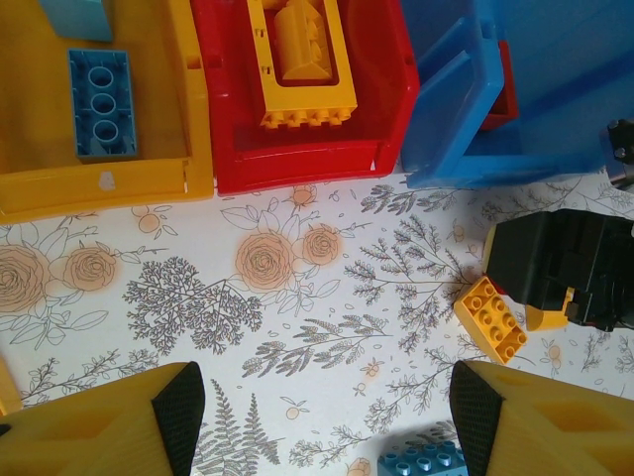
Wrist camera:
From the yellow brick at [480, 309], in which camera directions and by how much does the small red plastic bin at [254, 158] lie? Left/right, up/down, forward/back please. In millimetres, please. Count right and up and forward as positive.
[-161, 101, -69]
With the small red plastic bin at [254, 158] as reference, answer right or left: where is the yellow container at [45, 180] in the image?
left
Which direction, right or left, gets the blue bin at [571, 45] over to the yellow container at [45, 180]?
left
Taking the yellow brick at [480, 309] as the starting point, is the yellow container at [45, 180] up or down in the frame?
up
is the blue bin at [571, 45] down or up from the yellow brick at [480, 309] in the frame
up
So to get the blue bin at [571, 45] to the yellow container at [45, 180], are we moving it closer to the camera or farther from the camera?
closer
